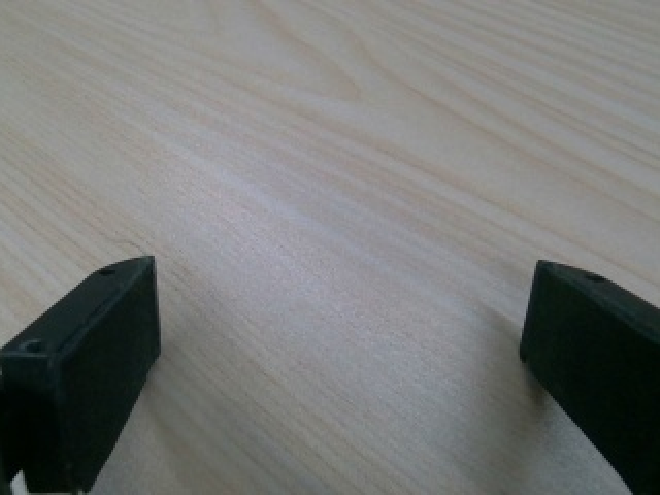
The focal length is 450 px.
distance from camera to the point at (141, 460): 3.5 in
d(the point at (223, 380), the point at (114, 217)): 2.1 in
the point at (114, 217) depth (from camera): 4.5 in
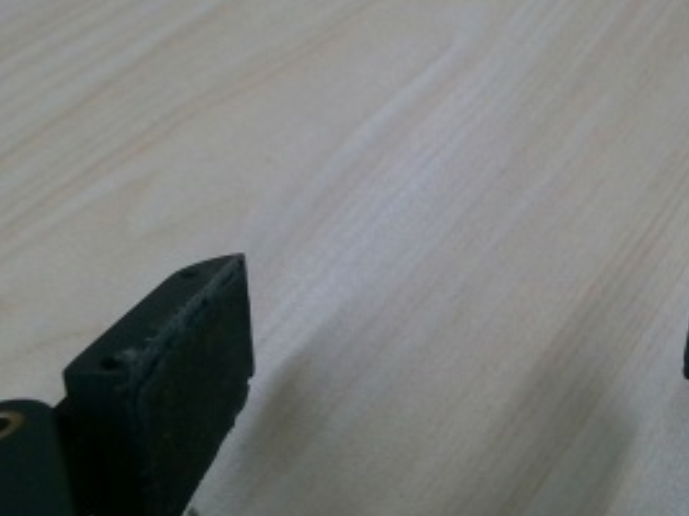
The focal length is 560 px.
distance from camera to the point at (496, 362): 4.5 in
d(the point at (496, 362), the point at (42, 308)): 3.8 in
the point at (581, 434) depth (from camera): 4.2 in
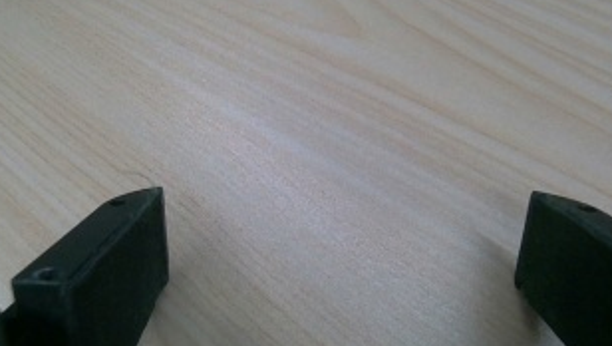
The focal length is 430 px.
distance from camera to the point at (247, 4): 5.7 in
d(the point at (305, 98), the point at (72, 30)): 3.2 in
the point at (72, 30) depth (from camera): 5.4 in
